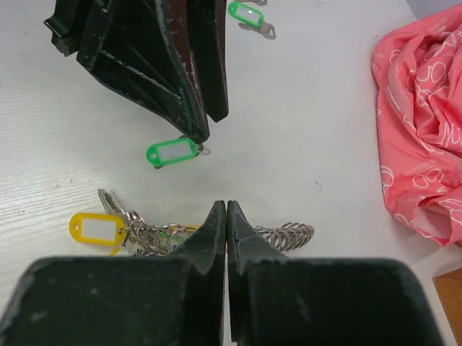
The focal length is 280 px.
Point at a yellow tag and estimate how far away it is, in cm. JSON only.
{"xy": [92, 228], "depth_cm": 20.7}
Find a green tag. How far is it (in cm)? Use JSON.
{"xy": [177, 151], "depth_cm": 26.3}
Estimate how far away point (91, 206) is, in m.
0.224
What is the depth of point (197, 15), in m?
0.156
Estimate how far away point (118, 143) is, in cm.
24.8
